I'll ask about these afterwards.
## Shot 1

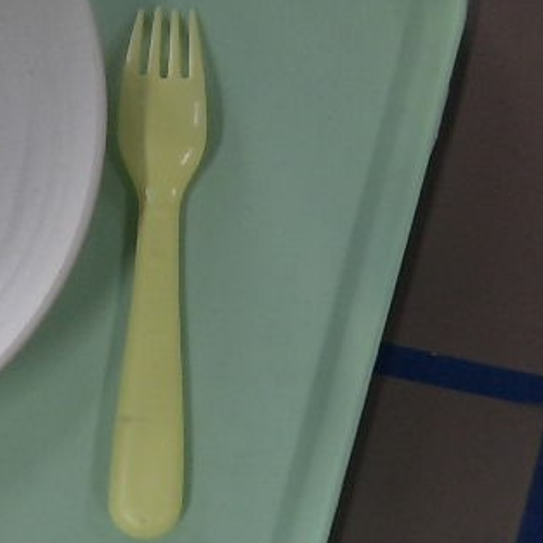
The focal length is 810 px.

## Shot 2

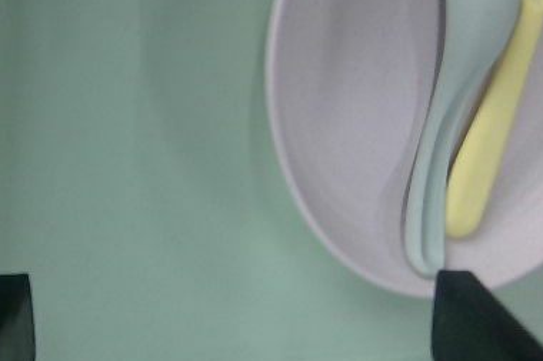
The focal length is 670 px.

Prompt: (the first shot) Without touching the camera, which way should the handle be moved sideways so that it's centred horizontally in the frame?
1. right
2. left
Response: 1.

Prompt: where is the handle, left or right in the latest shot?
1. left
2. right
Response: 2.

